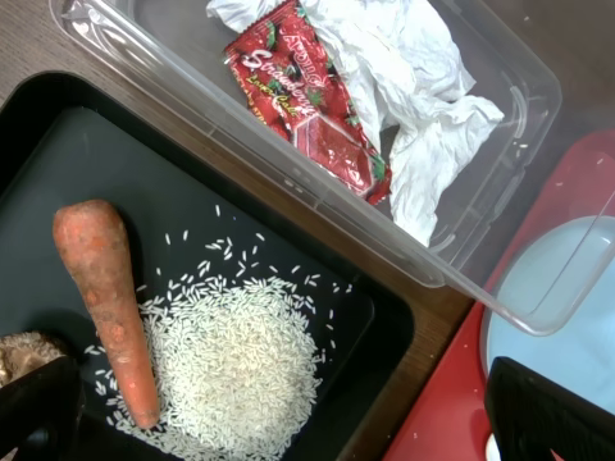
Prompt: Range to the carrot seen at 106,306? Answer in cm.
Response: 23.1

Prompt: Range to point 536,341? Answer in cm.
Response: 34.6

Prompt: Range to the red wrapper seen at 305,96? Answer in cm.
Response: 25.9

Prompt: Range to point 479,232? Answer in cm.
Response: 32.0

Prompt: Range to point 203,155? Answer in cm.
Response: 26.5

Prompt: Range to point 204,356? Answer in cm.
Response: 27.4

